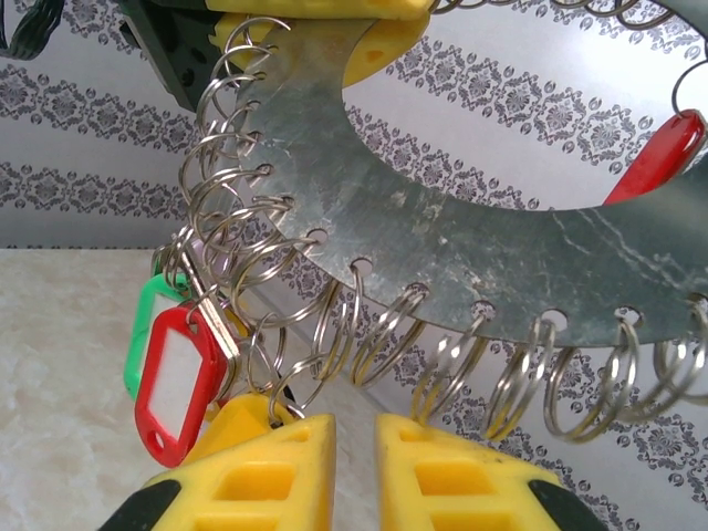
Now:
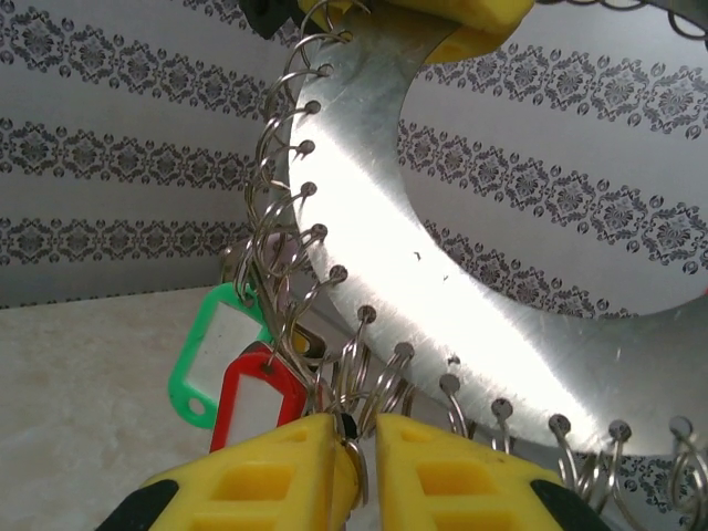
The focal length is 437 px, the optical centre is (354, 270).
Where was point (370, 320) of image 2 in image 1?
moved
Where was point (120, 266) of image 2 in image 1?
[44, 215]
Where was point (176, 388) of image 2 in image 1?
moved
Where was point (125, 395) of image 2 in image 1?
[32, 354]
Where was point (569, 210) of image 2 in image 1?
hidden
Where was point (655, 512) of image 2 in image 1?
hidden
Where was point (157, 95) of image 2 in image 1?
[104, 42]
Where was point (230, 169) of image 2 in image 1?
[178, 132]
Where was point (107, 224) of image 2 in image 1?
[34, 170]
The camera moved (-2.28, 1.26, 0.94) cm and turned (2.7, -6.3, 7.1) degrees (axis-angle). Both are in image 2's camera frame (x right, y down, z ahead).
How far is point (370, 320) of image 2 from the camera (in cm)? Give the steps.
In image 1: it moved, so can't triangulate
Estimated depth ≈ 9.6 cm
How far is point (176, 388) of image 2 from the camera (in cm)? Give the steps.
In image 1: it moved, so can't triangulate
Estimated depth ≈ 12.4 cm
